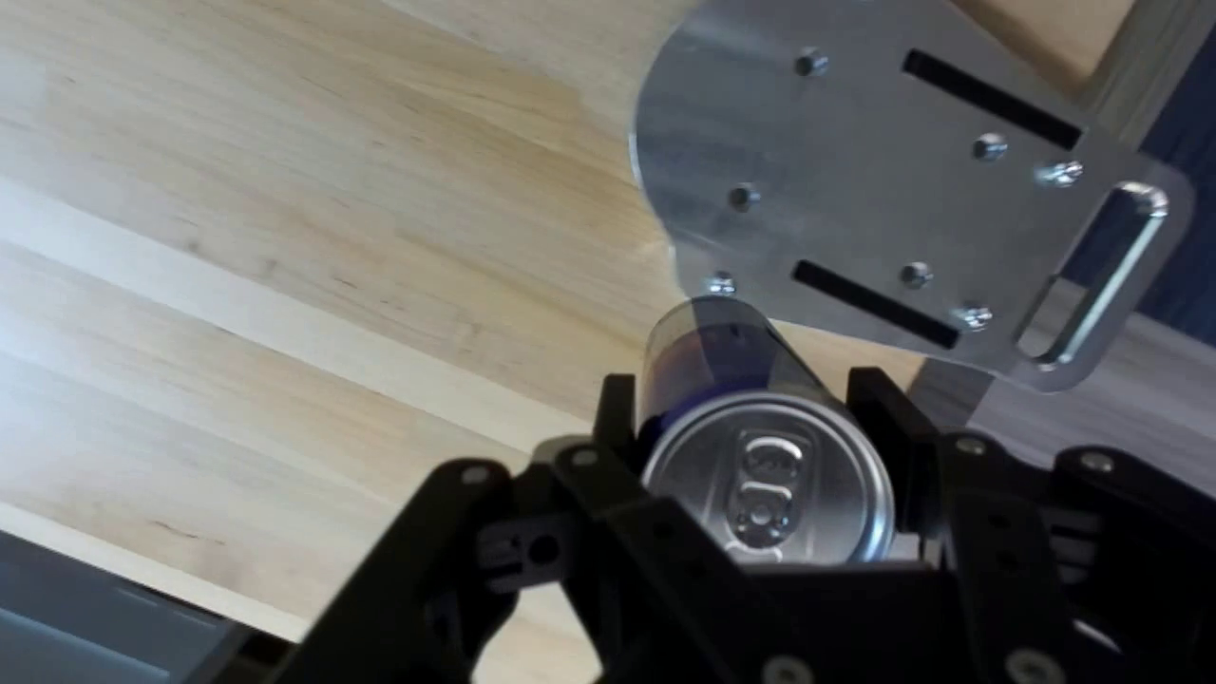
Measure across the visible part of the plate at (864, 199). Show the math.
True size ≈ 28.2 cm
Edges: (638, 96), (1173, 251)
Size in the image = √((1173 − 638)² + (251 − 96)²) = 557 px
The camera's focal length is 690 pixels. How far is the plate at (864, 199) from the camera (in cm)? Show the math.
Distance from the camera = focal length × true size ÷ size in the image = 690 × 28.2 ÷ 557 = 34.9 cm
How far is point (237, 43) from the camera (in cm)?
36.4
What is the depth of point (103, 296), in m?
0.402
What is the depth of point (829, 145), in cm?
34.7
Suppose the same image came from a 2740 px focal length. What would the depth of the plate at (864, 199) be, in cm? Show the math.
Distance from the camera = focal length × true size ÷ size in the image = 2740 × 28.2 ÷ 557 = 138.7 cm
